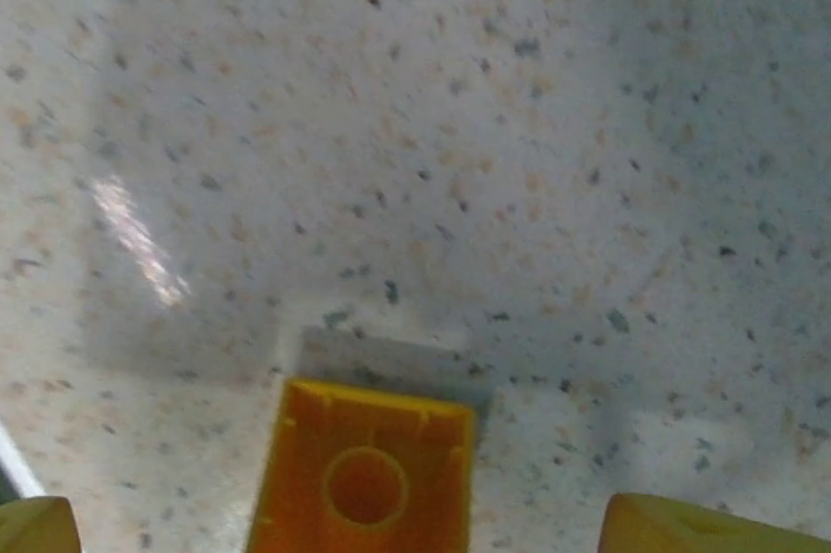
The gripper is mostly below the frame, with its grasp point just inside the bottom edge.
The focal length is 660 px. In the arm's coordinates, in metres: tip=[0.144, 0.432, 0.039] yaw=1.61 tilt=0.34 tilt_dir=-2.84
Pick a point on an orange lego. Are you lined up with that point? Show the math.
Orange lego: at (364, 501)
Spot straight below the gripper: (339, 517)
Offset right in the picture ≈ 0.004 m
Offset up in the picture ≈ -0.001 m
Picture right, in the arm's axes = (cos(yaw), sin(yaw)) = (cos(1.61), sin(1.61)) = (-0.039, 0.999)
Picture up, in the arm's axes = (-sin(yaw), cos(yaw)) = (-0.999, -0.039)
Move = offset right * picture right + offset up * picture up = 0.004 * (-0.039, 0.999) + (-0.001) * (-0.999, -0.039) = (0.001, 0.004) m
Target = tip + move = (0.144, 0.432) + (0.001, 0.004) = (0.145, 0.436) m
Distance to move = sqrt(0.001^2 + 0.004^2) = 0.004 m
Lined up (within 0.02 m)? 0.004 < 0.02, so yes
